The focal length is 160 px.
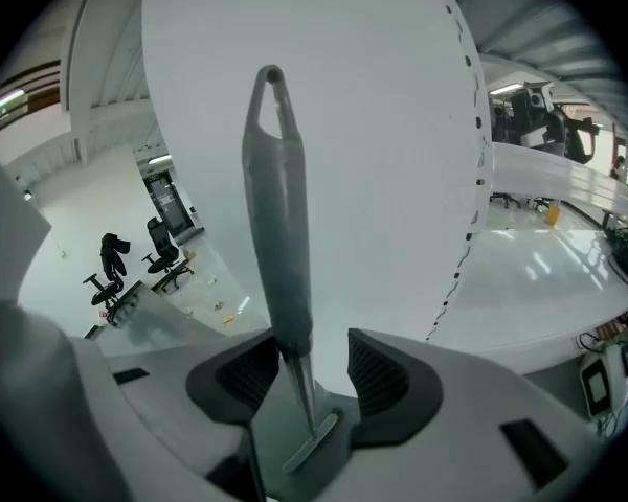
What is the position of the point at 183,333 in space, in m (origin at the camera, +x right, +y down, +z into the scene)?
(-0.993, 0.629, 0.908)

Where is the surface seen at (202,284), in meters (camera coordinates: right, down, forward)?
(-1.611, 0.493, 1.961)

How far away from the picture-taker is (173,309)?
1170 mm

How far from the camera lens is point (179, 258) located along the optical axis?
2.64 meters

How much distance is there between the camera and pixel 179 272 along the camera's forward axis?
224.4 cm

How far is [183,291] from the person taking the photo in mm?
1931

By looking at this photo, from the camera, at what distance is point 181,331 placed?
928 millimetres

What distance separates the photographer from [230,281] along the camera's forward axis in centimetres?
186.4

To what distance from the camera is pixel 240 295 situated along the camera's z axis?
1.61 meters

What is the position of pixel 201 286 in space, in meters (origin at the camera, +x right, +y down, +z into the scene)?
(-1.616, 0.505, 1.942)

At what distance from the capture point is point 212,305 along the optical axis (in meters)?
1.54

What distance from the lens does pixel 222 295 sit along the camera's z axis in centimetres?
166.9
